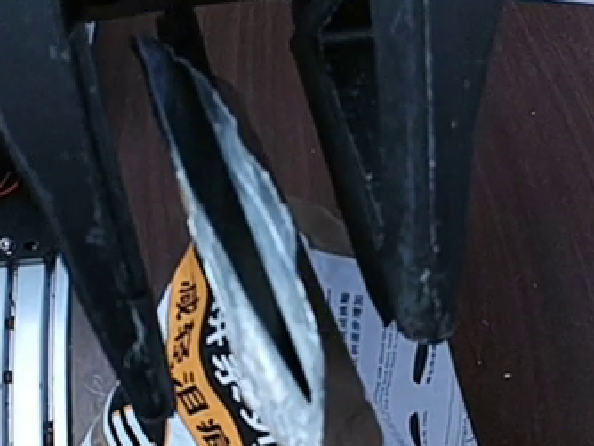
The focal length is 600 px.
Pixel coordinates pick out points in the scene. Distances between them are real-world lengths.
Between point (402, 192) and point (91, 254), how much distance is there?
40mm

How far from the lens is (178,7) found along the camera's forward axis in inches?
4.27

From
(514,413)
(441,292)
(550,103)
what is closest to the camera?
(441,292)

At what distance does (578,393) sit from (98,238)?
38.8cm

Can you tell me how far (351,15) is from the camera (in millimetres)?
91

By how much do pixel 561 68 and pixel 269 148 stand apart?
284 millimetres

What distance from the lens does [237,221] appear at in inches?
3.53

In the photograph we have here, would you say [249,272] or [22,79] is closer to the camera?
[22,79]

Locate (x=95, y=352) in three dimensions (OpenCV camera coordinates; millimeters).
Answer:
(-133, 83, 376)

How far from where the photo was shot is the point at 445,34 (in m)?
0.071

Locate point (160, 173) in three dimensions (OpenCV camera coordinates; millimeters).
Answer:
(-101, -37, 441)

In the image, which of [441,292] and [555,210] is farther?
[555,210]

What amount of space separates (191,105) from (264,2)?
47.2 centimetres

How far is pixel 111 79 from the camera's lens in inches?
19.09

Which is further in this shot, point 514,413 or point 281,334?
point 514,413

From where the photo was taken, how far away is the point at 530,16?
1.782 feet

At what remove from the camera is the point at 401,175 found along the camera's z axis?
0.078 meters

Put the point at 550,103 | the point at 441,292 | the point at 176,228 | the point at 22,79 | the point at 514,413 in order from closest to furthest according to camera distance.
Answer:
the point at 22,79, the point at 441,292, the point at 514,413, the point at 176,228, the point at 550,103

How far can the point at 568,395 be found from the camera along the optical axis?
370mm

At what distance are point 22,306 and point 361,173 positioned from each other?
363mm

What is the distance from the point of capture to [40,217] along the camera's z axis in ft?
1.340

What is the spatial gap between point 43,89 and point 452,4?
4.9cm

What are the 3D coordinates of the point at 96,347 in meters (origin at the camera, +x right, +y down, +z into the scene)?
(-0.132, 0.080, 0.377)
